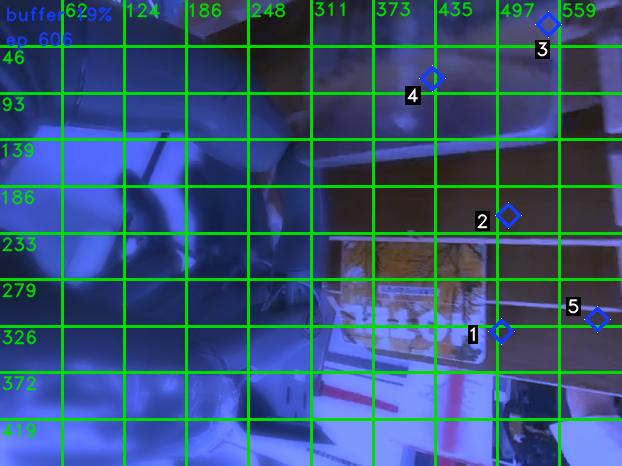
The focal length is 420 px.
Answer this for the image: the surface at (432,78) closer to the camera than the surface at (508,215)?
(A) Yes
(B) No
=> A
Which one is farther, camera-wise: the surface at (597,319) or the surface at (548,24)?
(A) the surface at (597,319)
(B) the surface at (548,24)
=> A
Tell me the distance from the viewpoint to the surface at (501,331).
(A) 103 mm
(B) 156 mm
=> B
